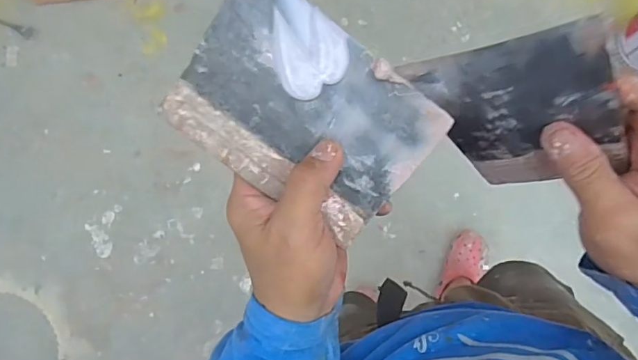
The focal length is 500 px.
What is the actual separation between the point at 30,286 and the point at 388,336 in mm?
1245

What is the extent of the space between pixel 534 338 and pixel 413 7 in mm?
1227

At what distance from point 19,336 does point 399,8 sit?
135.0cm

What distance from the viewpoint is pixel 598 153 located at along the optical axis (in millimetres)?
246

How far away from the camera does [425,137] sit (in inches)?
11.23

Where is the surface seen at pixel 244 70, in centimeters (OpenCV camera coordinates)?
(-4.0, -6.0, 27.9)

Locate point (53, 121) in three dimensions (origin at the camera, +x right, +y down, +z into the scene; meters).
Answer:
(-0.722, -0.158, 1.402)

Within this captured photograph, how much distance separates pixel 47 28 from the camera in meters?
1.43

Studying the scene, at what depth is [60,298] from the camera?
1.33m

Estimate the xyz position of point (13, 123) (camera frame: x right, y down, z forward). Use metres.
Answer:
(-0.825, -0.151, 1.395)

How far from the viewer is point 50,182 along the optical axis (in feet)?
4.49

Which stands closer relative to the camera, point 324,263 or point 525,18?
point 324,263

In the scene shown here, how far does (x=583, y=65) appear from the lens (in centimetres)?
21.5

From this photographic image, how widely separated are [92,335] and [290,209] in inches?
48.60

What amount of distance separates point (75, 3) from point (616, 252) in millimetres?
1506

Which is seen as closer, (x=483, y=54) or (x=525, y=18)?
(x=483, y=54)

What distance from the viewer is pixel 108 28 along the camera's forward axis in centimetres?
139.7

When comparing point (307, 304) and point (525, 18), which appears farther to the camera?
point (525, 18)

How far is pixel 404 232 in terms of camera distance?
4.254 ft

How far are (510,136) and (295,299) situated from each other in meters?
0.15

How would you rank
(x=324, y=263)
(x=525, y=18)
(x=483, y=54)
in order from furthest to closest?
(x=525, y=18), (x=324, y=263), (x=483, y=54)

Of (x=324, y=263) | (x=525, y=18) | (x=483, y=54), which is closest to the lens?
(x=483, y=54)

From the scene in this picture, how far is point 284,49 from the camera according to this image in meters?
0.28
